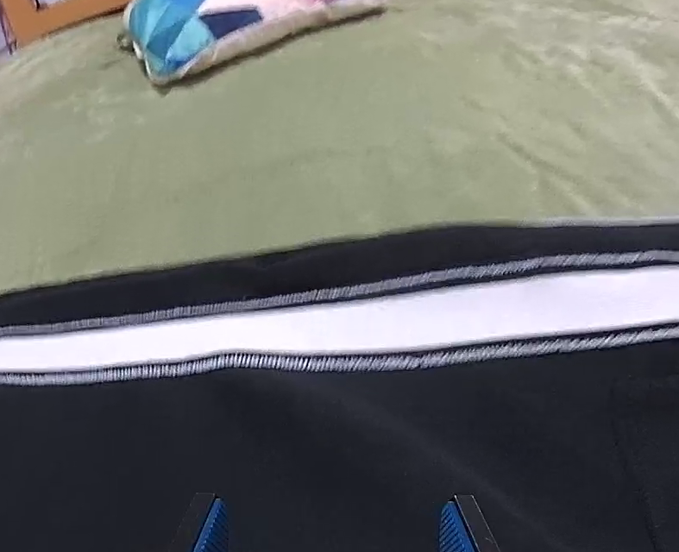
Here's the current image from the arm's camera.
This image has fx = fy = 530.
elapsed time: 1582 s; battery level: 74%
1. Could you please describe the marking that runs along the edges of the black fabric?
The edges have a band of close, slanted grey stitching.
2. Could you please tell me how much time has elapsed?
The elapsed time is 1582 seconds.
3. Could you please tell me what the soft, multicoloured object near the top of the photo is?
A cushion
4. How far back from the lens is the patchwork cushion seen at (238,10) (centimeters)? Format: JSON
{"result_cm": 59.5}
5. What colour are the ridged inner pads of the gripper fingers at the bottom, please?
Blue
